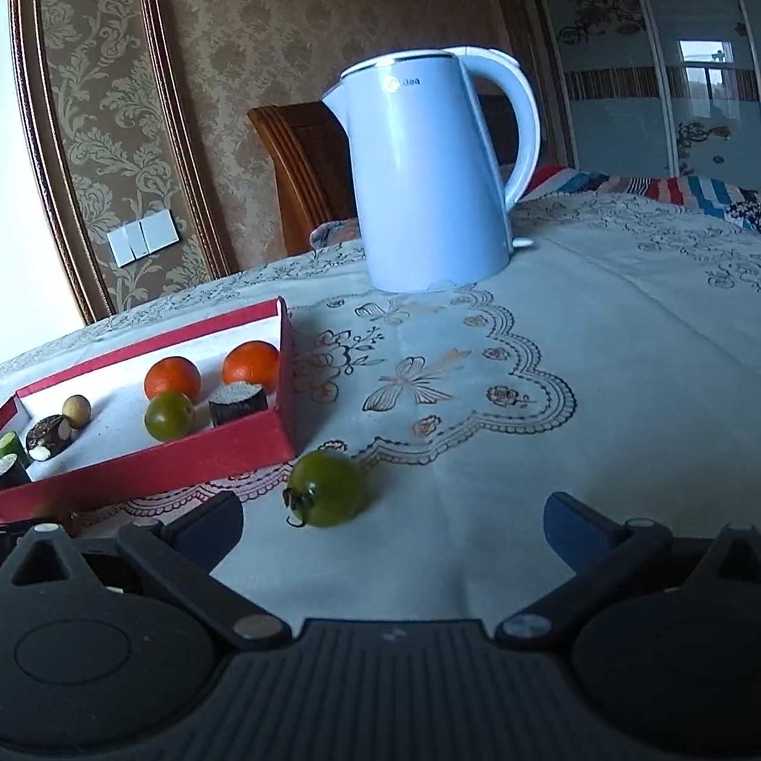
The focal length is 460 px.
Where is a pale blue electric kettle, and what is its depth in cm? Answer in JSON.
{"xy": [435, 203], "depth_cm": 39.3}
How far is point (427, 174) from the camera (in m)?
0.383
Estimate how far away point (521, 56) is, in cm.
227.0
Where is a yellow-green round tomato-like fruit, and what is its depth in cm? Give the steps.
Location: (326, 486)
Edges: (286, 487), (365, 487)
Apparent size = 365 - 286 = 79 px
Physical size ~ 3.3 cm
Distance = focal length * physical size / apparent size = 460 * 3.3 / 79 = 19.2 cm
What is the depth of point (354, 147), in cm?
40.5
